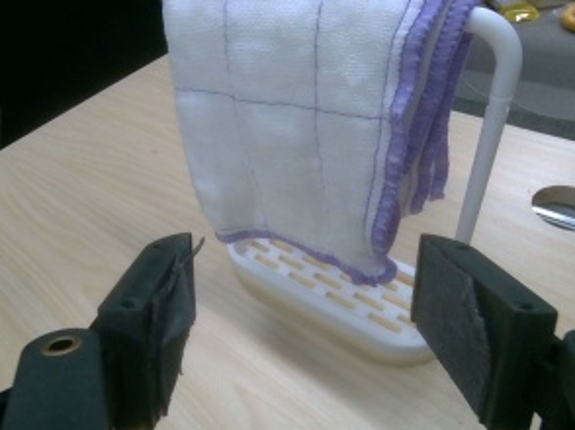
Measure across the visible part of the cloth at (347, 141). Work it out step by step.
Actual span: about 12.4 cm
Opposite edges: (184, 141), (446, 141)
Apparent span = 446 - 184 = 262 px
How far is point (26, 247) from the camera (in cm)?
38.7
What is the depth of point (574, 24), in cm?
165.4
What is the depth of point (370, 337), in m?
0.249
